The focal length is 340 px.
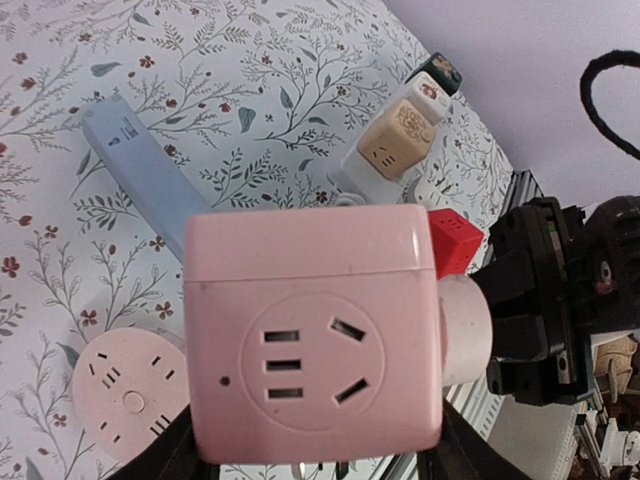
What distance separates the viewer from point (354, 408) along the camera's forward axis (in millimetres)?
67

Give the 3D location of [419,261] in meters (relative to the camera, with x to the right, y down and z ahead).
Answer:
(0.023, 0.006, 0.073)

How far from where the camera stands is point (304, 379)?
6.8 cm

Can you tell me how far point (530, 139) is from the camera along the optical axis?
2.039ft

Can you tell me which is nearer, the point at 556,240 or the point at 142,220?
the point at 556,240

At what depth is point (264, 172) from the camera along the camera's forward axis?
1.082ft

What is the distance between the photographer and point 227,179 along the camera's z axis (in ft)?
1.01

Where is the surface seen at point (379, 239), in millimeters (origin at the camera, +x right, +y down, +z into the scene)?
(14, 1, 74)

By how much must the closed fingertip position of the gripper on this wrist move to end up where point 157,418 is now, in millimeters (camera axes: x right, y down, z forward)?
(-126, 92, 130)

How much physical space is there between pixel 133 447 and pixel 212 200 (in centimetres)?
22.2

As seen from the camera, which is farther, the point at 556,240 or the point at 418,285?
the point at 556,240

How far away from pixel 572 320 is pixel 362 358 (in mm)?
114

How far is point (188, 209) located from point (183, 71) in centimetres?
16.8

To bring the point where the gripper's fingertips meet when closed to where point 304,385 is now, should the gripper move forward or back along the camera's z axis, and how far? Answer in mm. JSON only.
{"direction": "back", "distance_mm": 25}

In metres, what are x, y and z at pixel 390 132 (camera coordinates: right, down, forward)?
(0.072, -0.101, 0.318)

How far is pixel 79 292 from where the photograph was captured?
0.715 ft

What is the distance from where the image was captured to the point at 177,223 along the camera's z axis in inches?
9.67

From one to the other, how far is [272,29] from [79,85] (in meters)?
0.25

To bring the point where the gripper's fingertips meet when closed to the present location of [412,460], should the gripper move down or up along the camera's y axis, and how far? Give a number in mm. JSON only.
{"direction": "down", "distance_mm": 202}

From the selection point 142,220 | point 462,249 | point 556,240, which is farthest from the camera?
point 462,249

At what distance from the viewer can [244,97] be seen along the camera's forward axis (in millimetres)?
341

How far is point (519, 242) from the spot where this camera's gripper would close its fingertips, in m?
0.12

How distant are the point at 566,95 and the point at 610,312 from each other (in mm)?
658

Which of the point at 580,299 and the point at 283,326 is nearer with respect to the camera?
the point at 283,326

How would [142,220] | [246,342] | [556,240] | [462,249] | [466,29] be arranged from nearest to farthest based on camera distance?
1. [246,342]
2. [556,240]
3. [142,220]
4. [462,249]
5. [466,29]

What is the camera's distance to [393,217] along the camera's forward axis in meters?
0.07

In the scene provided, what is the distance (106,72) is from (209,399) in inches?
13.27
